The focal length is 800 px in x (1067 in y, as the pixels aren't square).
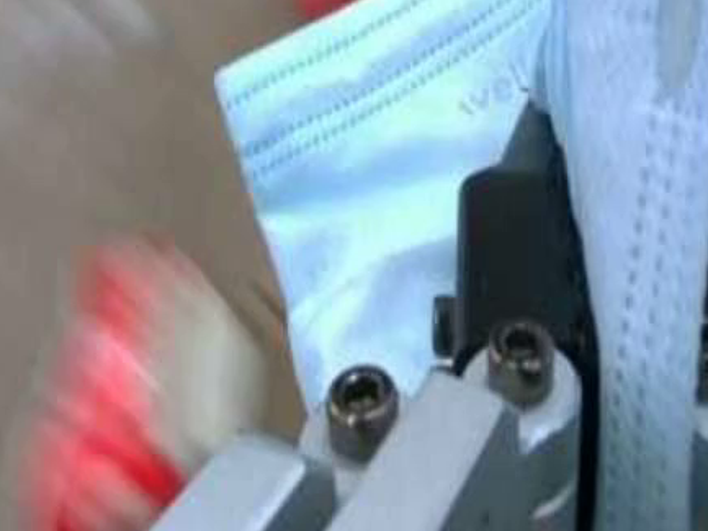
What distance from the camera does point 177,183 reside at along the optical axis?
25.87 inches

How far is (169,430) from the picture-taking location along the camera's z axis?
485mm

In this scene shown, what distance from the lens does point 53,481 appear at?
1.583ft

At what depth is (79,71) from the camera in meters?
0.77

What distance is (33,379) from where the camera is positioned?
1.914 feet

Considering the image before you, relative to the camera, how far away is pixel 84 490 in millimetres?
476

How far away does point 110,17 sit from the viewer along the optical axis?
806 mm

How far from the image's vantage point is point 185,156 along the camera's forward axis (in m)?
0.67

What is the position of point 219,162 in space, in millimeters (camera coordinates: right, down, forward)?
(-105, -64, 659)

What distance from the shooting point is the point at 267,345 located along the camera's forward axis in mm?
551
